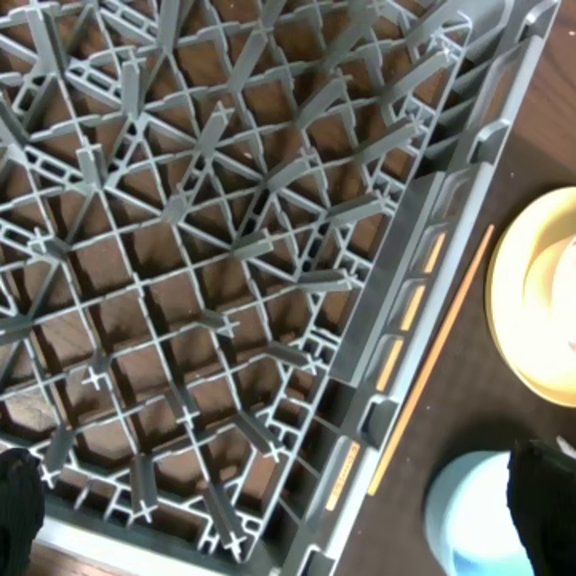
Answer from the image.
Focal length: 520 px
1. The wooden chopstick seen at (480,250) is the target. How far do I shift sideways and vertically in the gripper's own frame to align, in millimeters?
right by 175 and down by 88
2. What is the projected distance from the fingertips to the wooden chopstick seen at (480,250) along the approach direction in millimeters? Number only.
329
